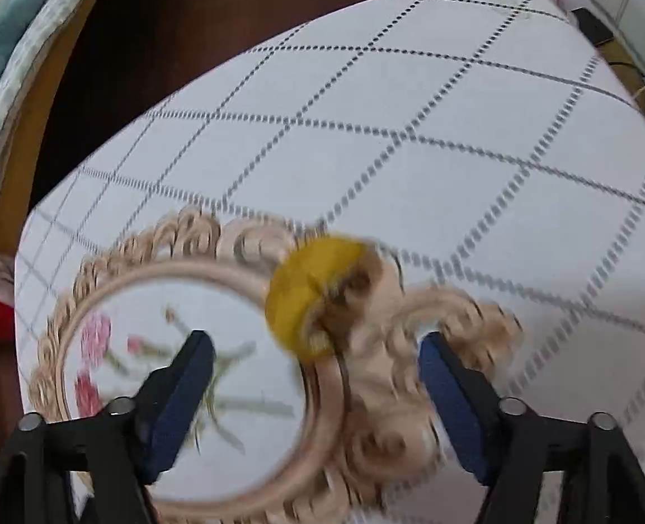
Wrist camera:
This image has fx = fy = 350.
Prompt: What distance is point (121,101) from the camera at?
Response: 0.977 metres

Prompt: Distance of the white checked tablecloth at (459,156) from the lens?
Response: 0.144 metres

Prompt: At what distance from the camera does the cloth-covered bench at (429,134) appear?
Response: 0.151 metres

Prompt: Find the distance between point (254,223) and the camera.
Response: 0.173 metres

